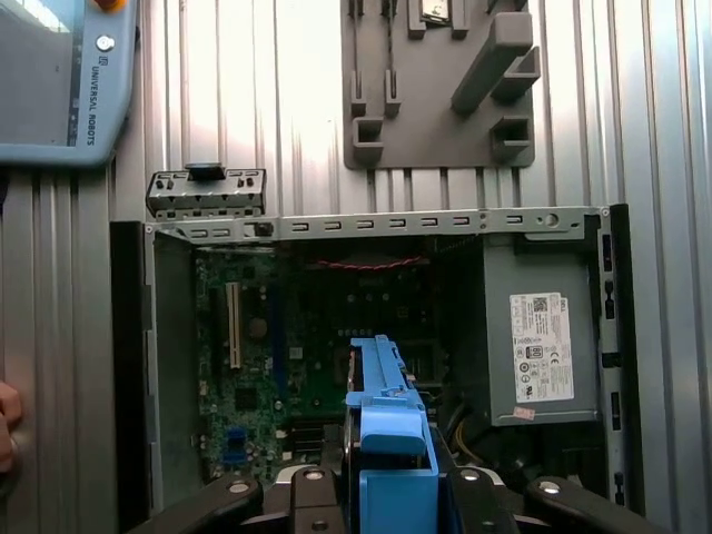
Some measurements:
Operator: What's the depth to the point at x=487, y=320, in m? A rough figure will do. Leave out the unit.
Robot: 0.32
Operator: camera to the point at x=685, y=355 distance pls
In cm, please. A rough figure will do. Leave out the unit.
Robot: 48
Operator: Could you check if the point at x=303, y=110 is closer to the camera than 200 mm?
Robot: No.
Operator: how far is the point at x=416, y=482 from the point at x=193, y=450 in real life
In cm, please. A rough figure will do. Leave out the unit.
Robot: 37
